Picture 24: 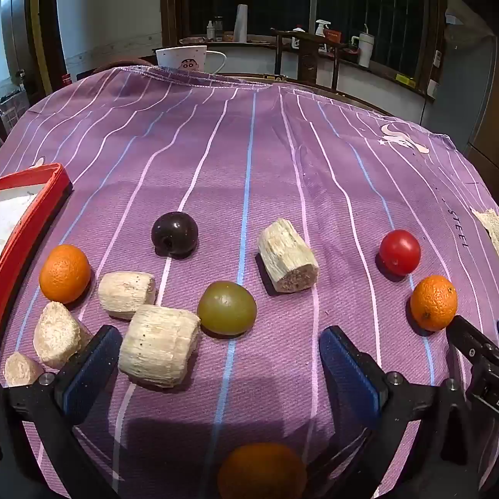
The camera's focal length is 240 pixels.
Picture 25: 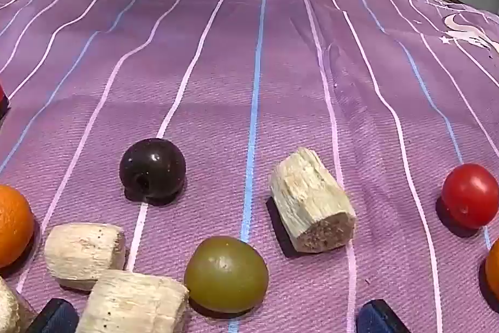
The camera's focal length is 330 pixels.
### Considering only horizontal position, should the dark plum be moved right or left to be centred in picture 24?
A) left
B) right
B

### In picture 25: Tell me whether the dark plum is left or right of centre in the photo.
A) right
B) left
B

